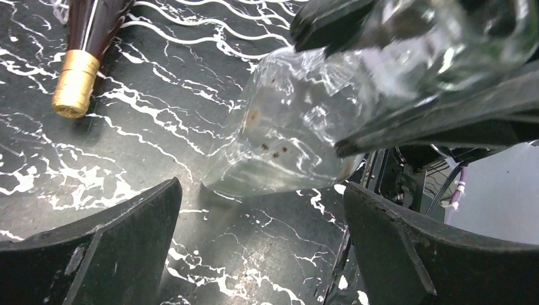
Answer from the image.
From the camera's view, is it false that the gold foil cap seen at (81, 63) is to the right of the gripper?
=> yes
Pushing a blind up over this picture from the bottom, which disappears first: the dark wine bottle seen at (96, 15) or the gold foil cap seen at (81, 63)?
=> the gold foil cap
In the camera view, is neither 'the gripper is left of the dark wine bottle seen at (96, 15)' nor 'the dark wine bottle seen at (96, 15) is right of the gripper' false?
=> no
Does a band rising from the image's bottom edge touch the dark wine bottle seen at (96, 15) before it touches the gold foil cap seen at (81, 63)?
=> no
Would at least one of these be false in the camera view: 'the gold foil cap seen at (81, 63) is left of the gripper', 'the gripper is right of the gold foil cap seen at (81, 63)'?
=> no
